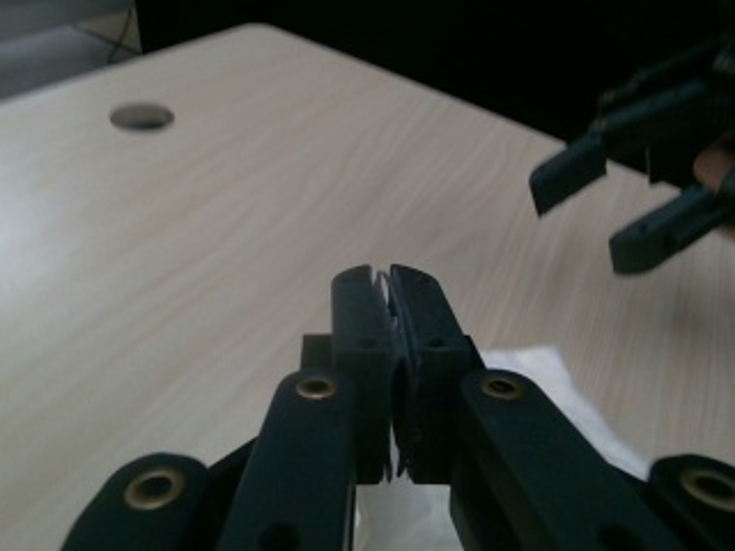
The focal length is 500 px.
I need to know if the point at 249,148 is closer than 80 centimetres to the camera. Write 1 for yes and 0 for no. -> 1
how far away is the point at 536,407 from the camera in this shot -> 6.7 centimetres
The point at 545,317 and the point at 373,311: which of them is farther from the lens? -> the point at 545,317
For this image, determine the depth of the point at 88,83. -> 40.2 centimetres
